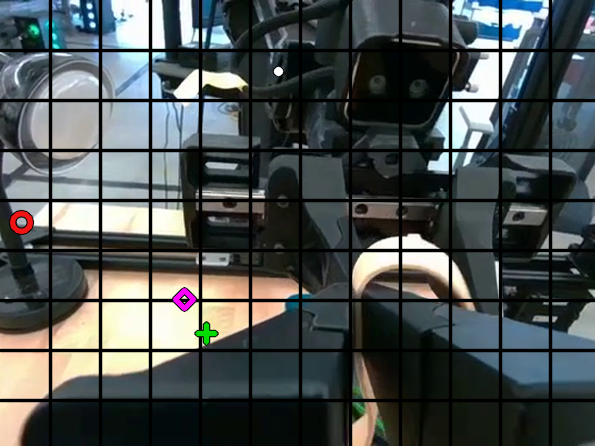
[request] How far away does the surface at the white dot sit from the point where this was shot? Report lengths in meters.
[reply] Around 0.293 m.
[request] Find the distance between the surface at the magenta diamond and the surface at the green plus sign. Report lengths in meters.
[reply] Around 0.075 m.
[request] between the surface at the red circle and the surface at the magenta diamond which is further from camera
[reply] The surface at the red circle.
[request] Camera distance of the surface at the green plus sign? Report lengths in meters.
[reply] Around 0.536 m.
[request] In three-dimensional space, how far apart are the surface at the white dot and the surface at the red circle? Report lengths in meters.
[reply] Around 2.240 m.
